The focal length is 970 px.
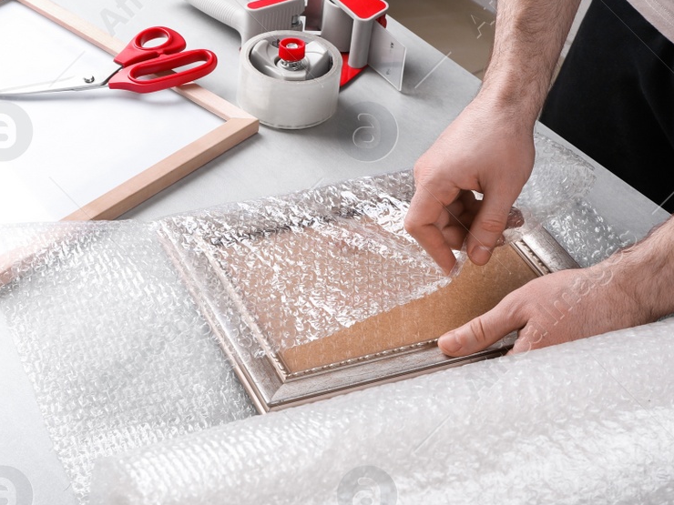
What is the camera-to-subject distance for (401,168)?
1.11m

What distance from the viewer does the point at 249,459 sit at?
24.6 inches

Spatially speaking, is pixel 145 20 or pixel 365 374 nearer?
pixel 365 374

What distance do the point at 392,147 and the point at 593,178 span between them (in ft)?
0.72

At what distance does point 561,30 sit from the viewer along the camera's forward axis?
3.75 feet

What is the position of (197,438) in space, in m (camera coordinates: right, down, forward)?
(-0.09, 0.13, 0.65)

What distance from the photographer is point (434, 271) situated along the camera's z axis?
95 cm

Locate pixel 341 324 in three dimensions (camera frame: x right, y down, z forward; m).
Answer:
(0.00, 0.06, 0.87)

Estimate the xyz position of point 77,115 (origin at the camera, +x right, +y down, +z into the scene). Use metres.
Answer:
(-0.29, -0.15, 1.07)

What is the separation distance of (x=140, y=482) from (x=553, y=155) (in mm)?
701

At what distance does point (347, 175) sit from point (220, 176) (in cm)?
14

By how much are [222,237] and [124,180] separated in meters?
0.14

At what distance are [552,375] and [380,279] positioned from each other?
24 cm

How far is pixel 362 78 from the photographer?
1.24 m

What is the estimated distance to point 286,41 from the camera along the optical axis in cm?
112

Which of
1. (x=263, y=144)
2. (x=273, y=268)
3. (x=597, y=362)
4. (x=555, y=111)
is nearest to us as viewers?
(x=597, y=362)

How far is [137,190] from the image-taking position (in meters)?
0.99

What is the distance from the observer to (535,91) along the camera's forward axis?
3.51ft

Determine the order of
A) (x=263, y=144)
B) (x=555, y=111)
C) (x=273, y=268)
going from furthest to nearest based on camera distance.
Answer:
1. (x=555, y=111)
2. (x=263, y=144)
3. (x=273, y=268)

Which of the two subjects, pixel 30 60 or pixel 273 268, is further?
pixel 30 60

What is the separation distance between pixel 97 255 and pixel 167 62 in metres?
0.31

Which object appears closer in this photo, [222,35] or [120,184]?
[120,184]

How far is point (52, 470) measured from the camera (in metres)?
0.74
